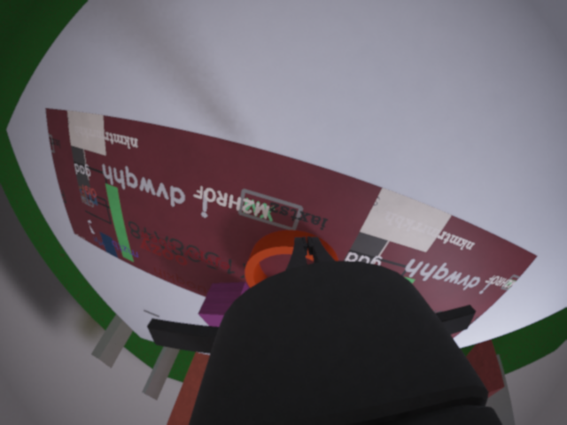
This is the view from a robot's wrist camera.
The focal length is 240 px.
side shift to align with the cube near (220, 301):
Left: 90 mm
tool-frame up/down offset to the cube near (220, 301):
Down: 108 mm
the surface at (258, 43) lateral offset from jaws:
Left: 34 mm
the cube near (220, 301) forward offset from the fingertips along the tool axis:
64 mm
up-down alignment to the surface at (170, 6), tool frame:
Up: 186 mm
